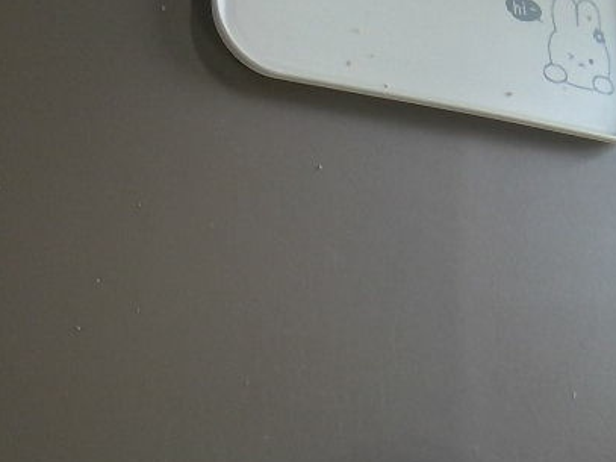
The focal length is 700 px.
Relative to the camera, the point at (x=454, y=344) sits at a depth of 385 millimeters.
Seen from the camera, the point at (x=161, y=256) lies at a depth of 320 millimeters.
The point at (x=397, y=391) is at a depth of 363 millimeters.
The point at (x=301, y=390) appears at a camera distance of 340 millimeters.
